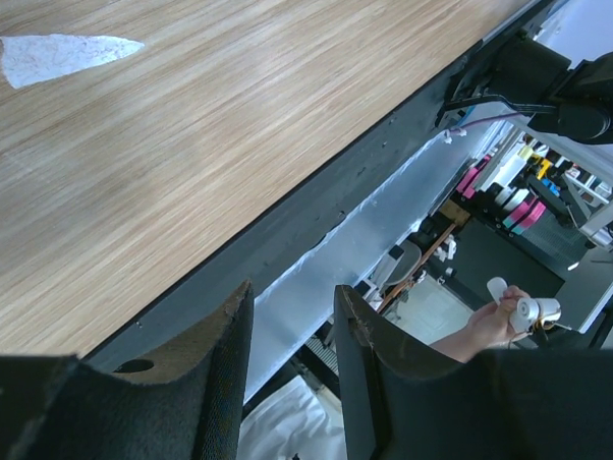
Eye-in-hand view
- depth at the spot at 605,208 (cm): 86
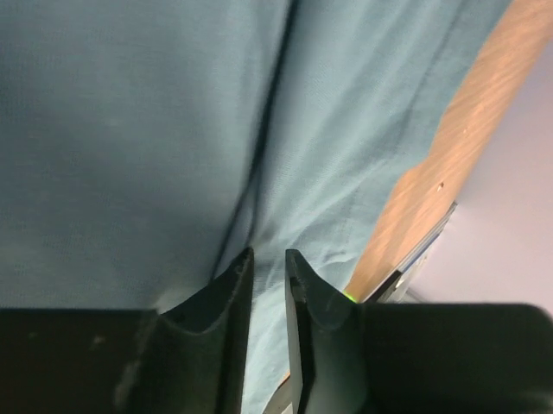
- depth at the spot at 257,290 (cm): 16
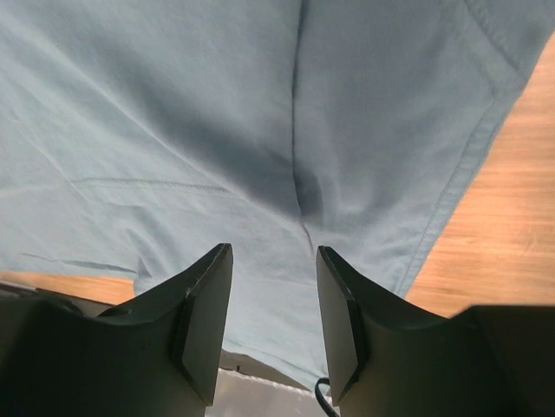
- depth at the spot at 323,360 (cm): 34
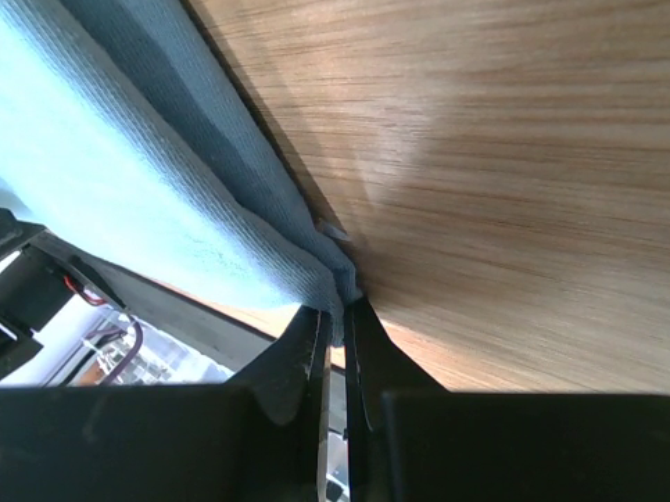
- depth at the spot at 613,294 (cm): 8
